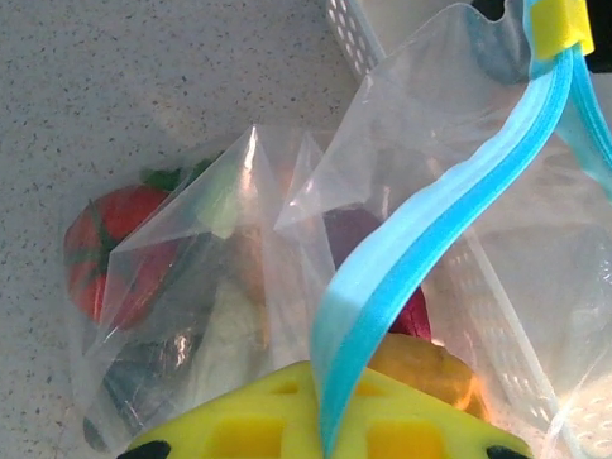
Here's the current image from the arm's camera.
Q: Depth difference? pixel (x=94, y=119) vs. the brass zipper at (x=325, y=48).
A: There isn't a brass zipper in this view.
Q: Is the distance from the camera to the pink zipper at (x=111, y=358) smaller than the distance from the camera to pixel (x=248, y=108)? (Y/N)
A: I can't tell, because I don't see any pink zipper.
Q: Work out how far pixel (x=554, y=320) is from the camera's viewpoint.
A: 31.5 cm
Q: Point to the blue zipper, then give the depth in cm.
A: (x=446, y=224), 7.9 cm
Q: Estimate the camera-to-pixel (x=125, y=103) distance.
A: 34.6 cm
